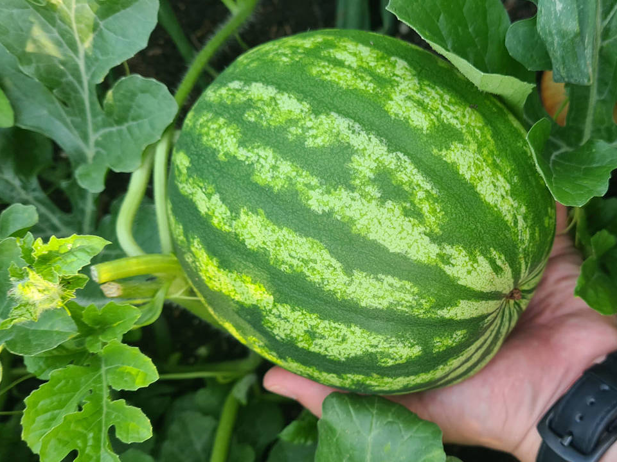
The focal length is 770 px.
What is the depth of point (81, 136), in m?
0.350
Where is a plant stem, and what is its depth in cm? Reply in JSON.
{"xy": [162, 189], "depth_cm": 34.0}
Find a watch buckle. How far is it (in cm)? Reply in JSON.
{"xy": [567, 439], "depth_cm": 34.3}
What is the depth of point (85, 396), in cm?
29.3
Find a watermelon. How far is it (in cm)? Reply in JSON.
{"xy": [359, 210], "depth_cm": 28.2}
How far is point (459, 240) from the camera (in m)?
0.291
